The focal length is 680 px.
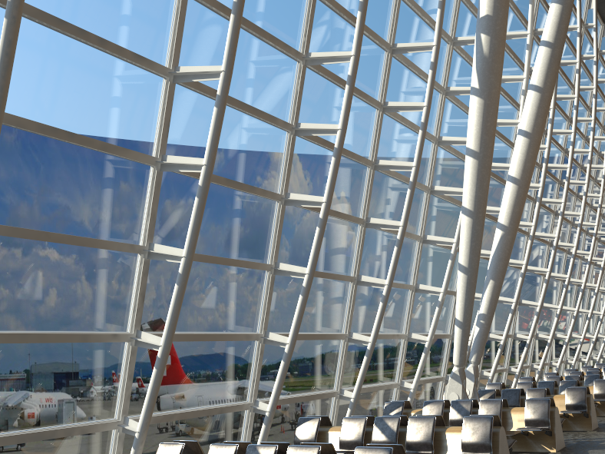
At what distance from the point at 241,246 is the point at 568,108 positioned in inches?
715

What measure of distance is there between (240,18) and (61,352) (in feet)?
14.5

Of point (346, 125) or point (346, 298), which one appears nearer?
point (346, 125)

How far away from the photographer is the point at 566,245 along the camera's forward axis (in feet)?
78.2

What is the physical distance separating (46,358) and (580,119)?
70.8 ft

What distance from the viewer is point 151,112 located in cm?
856

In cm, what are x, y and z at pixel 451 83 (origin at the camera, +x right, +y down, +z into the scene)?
(342, -328, 1587)

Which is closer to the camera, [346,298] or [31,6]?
[31,6]

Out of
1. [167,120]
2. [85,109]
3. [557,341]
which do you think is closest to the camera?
[85,109]

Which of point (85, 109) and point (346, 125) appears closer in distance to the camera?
point (85, 109)

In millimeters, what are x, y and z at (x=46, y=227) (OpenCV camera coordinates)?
(-2798, 5, 7445)

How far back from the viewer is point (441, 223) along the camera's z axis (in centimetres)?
1624

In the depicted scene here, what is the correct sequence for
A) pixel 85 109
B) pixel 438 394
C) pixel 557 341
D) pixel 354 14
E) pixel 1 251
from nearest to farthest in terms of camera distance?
pixel 1 251 → pixel 85 109 → pixel 354 14 → pixel 438 394 → pixel 557 341

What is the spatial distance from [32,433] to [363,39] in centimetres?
868

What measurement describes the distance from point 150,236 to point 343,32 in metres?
5.50

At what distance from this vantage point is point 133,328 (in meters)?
8.55

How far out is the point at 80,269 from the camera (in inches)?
309

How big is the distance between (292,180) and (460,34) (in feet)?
23.6

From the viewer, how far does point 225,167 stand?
9.76 meters

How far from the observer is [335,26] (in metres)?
11.7

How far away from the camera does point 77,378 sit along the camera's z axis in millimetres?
7911

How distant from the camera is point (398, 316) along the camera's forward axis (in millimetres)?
14859

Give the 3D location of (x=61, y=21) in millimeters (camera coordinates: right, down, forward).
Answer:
(-2531, -2144, 7348)
